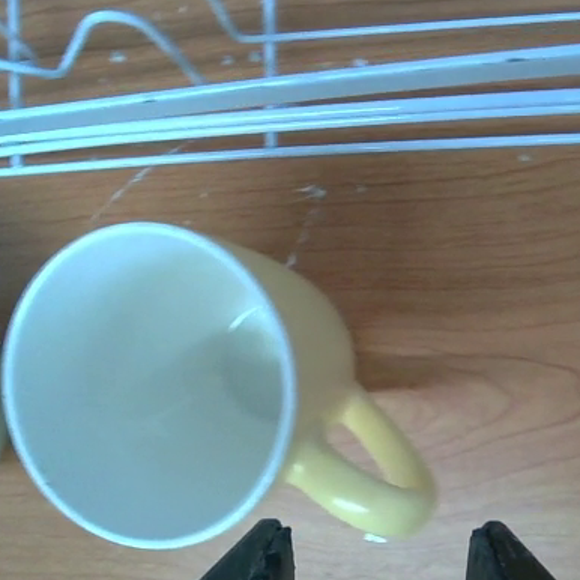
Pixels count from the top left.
aligned with the mug at pixel <179, 367> within 50 mm?
Answer: No.
Forward gap along the tool axis between gripper tips and the mug at pixel <179, 367> in mm? No need to be exact.
Answer: Something like 113 mm.
